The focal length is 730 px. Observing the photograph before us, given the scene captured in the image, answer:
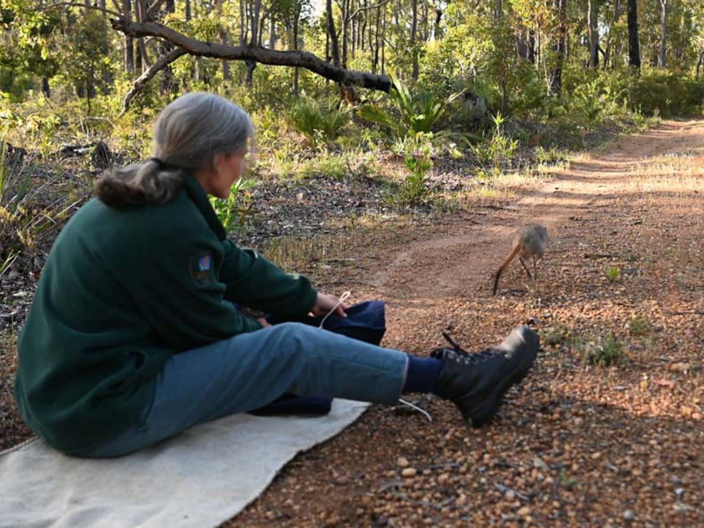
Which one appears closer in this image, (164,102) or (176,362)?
(176,362)

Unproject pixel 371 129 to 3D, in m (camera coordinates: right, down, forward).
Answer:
(0.31, -2.11, 11.43)

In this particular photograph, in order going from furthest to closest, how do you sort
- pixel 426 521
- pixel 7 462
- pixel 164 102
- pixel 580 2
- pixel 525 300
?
pixel 580 2, pixel 164 102, pixel 525 300, pixel 7 462, pixel 426 521

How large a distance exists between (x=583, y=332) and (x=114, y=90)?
1792 centimetres

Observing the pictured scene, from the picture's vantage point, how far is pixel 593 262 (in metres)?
5.01

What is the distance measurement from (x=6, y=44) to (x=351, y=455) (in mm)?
18040

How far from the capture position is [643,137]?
15.2 meters

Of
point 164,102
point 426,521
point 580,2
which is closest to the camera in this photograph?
point 426,521

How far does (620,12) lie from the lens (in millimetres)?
40441

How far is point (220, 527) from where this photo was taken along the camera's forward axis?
225cm

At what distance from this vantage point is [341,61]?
26.0 metres

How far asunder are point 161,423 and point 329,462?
0.60 meters

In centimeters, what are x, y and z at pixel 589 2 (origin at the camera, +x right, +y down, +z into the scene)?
(893, -983, 2718)

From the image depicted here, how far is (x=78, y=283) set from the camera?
7.86 feet

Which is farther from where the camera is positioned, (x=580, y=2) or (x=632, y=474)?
(x=580, y=2)

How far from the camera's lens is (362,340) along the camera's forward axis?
3195 millimetres

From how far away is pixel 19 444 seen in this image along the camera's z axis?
9.04ft

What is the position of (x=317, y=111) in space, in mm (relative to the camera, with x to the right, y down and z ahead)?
(-497, -2222, 10635)

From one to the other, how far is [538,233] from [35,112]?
9479 millimetres

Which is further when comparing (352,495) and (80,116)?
(80,116)

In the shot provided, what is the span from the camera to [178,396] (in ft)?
8.26

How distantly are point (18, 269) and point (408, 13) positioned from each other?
4616cm

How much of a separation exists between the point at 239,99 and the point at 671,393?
1123 cm
